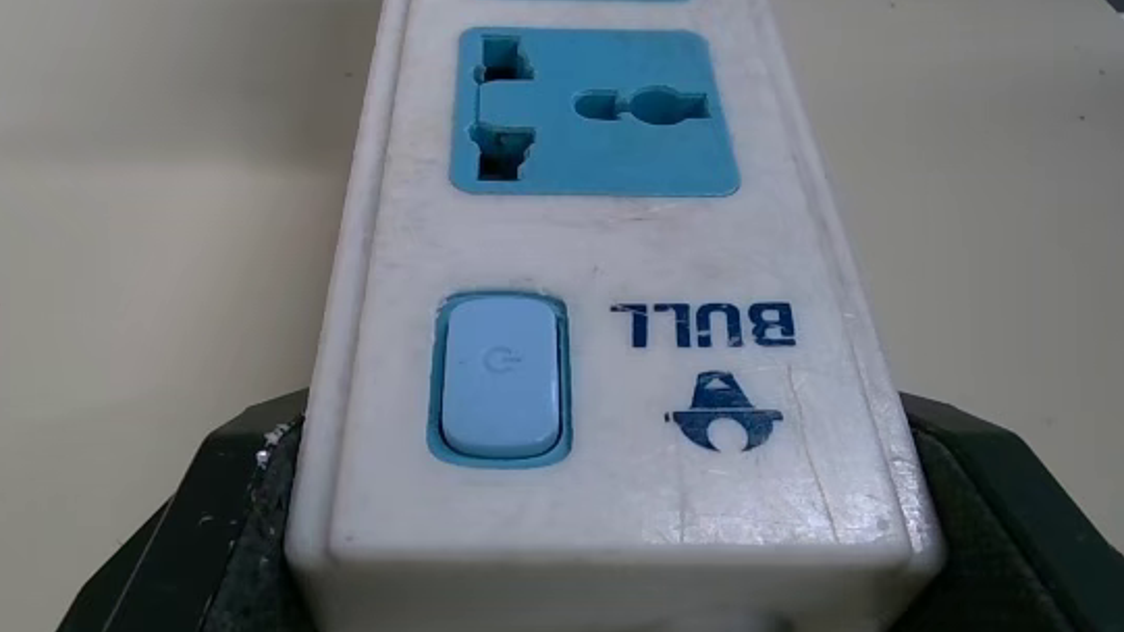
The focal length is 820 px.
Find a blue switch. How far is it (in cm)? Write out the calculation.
Location: (499, 377)
Opposite edges: (433, 379), (566, 379)
Apparent size = 566 - 433 = 133 px
Real size: about 1.3 cm
Depth = focal length * real size / apparent size = 820 * 1.3 / 133 = 8.0 cm
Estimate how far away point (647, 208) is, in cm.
9.0
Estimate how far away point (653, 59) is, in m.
0.109
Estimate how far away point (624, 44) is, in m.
0.111
